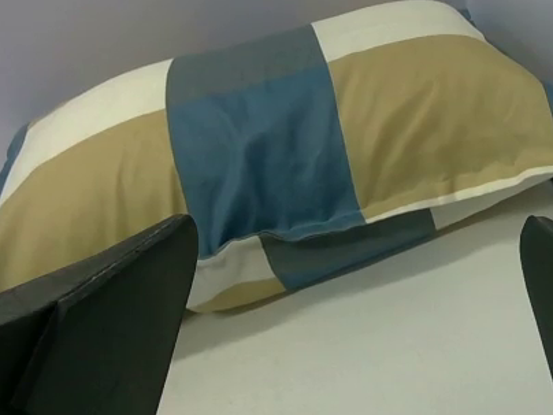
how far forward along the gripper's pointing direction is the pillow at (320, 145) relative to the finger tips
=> around 23.4 cm
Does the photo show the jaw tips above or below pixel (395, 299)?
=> above
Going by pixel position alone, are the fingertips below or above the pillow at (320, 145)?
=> below
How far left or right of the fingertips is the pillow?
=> 3.1 cm left
